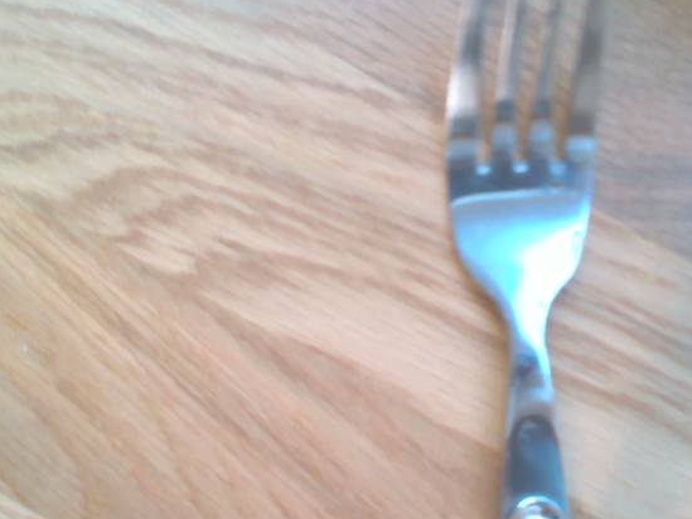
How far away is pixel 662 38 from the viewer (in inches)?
5.00

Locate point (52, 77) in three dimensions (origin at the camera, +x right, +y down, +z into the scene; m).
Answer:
(-0.049, -0.030, 0.129)

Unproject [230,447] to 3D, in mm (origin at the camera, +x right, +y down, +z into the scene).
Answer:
(-20, 33, 135)

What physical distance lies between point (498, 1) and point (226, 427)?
8.6cm

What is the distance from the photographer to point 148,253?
13.2 centimetres

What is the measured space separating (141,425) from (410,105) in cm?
7.2

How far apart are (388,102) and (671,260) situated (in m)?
0.055

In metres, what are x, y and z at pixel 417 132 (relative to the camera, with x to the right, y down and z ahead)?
(0.012, -0.022, 0.129)

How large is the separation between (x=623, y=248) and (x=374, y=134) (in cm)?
4.7

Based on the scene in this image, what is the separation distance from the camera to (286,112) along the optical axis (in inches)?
5.08

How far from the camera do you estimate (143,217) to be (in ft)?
0.431

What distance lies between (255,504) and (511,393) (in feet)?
0.161

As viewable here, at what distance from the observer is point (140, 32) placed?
0.421ft

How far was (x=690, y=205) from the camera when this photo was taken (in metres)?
0.130

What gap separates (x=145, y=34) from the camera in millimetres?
128

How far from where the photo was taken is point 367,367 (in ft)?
0.438

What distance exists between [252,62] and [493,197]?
0.046 m

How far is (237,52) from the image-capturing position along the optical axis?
12.8cm
